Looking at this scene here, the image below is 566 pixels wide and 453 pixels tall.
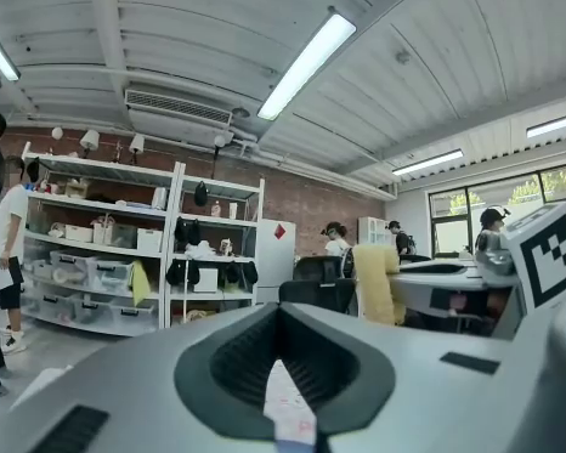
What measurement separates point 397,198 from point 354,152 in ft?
7.147

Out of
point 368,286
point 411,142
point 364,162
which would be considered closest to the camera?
point 368,286

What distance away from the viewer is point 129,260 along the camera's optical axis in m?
1.596

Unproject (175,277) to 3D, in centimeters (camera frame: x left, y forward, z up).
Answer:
(106.1, 163.5, -52.5)

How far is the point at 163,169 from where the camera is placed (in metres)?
2.139

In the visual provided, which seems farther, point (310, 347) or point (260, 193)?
point (260, 193)

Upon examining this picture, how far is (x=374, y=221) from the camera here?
3.727 m

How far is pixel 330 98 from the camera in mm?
1780

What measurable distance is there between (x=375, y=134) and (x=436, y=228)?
114.27 inches

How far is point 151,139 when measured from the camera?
1.953 meters

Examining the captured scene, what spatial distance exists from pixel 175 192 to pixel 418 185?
4790 millimetres

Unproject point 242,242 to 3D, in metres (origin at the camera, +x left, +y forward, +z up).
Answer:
(0.583, 2.589, -0.232)

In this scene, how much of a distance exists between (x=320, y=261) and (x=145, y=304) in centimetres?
174.7

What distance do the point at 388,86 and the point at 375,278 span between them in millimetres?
2246

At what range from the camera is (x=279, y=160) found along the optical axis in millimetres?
2679

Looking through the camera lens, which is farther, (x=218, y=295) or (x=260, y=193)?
(x=260, y=193)

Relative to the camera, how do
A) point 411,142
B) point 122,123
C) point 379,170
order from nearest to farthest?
1. point 122,123
2. point 411,142
3. point 379,170

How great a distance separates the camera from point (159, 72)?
129.6 centimetres

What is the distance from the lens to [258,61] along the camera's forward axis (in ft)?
4.329

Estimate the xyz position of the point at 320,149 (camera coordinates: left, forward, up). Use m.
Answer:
(-0.654, 2.986, 1.321)

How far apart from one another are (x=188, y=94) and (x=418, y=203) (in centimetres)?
492.6

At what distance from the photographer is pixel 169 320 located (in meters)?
1.605

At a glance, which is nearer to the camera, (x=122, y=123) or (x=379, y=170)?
(x=122, y=123)
